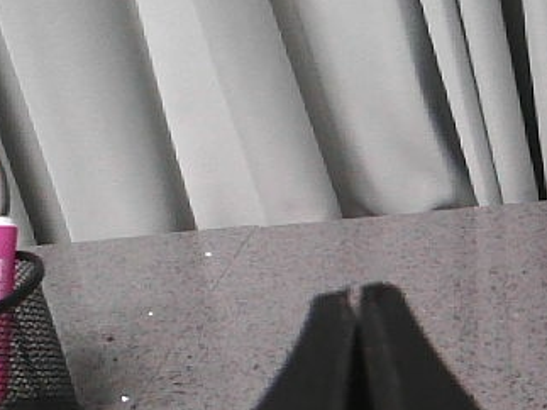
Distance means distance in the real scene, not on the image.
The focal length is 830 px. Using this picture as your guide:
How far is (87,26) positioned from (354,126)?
239mm

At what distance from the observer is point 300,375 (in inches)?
3.54

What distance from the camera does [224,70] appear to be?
2.201 feet

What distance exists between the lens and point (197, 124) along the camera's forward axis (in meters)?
0.705

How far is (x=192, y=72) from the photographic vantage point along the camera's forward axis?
685 millimetres

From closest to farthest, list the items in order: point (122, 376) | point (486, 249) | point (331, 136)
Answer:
point (122, 376)
point (486, 249)
point (331, 136)

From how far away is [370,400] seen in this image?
0.088 m

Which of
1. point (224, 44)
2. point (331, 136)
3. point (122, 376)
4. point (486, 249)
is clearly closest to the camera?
point (122, 376)

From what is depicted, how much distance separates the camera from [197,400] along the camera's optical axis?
0.498m

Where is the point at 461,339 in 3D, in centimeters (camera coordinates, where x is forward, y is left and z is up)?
(49.5, -11.2, -8.0)

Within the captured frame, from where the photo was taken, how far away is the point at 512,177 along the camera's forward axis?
671 mm

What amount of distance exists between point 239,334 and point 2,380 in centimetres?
15.6

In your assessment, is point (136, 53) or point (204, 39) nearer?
point (204, 39)

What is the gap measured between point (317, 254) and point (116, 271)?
0.167m

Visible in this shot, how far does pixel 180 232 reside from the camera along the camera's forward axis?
29.34 inches

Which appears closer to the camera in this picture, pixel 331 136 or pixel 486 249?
pixel 486 249

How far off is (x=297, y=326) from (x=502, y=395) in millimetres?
158

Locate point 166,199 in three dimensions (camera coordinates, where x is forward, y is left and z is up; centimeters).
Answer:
(76.1, 9.5, 0.6)

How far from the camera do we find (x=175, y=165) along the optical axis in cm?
76.0

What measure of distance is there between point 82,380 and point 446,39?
0.359 m

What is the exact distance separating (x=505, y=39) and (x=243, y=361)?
0.324m

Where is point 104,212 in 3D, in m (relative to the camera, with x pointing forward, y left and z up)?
(0.761, 0.149, -0.006)

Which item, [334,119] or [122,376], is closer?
[122,376]
